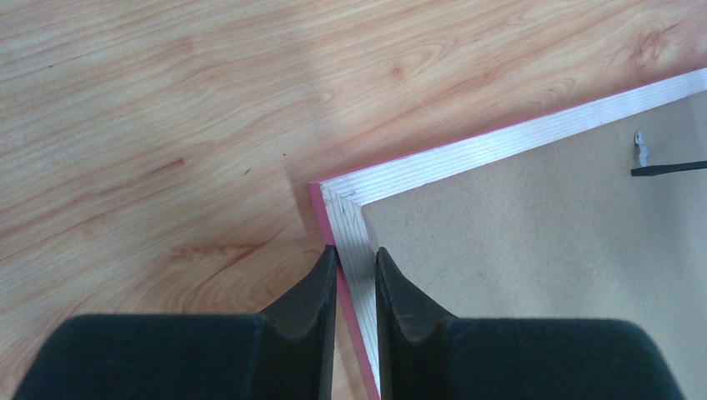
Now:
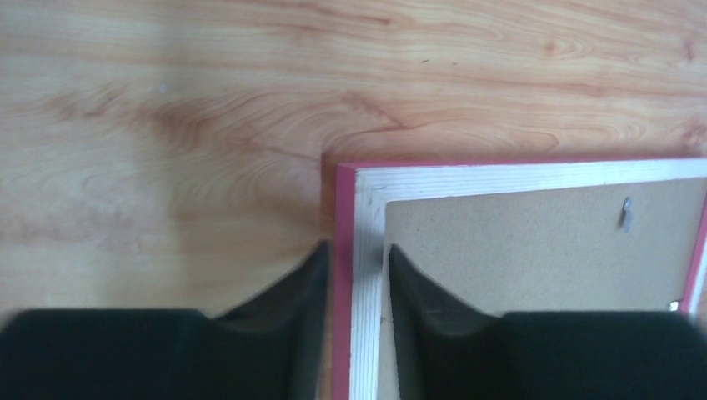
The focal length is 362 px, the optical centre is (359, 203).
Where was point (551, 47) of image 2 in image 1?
[398, 69]
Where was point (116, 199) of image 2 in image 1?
out of view
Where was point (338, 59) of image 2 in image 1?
[146, 227]
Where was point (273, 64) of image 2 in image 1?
[78, 270]
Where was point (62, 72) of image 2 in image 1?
out of view
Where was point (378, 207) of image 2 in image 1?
moved
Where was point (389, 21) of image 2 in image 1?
[184, 159]
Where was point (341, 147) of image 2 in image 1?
[196, 302]
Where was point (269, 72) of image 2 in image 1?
[78, 279]
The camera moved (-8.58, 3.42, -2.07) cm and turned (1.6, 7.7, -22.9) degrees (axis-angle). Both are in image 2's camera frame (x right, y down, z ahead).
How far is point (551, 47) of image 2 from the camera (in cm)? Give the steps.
Match in image 1: (398, 69)
Lens distortion: small
Corrected for the turn = (398, 69) rotated by (-1.6, -7.7, 22.9) degrees = (396, 98)
Shift in x = 396 - 551 = -155 px
Pixels from centre = 396 - 359 = 37 px
Depth = (focal length * move right - pixels from centre * move ahead) / shift = (362 * (-8.58) - 37 * (-2.07)) / (-155) = (-3105.96 - (-76.59)) / (-155) = -3029.37 / (-155) = 19.5 cm
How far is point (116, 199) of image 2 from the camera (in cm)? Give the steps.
Match in image 1: out of view, so can't triangulate
Depth: about 11.8 cm
